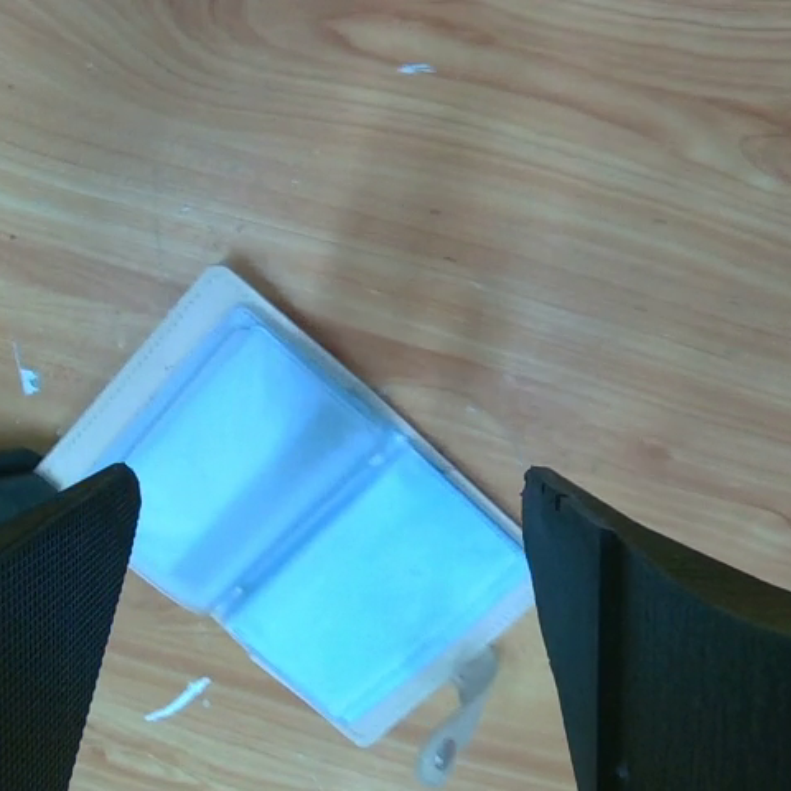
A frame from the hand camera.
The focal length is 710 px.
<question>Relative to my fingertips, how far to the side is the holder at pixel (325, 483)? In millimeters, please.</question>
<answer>left: 5 mm</answer>
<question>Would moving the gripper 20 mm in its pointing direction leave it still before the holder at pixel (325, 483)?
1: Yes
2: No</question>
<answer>1</answer>
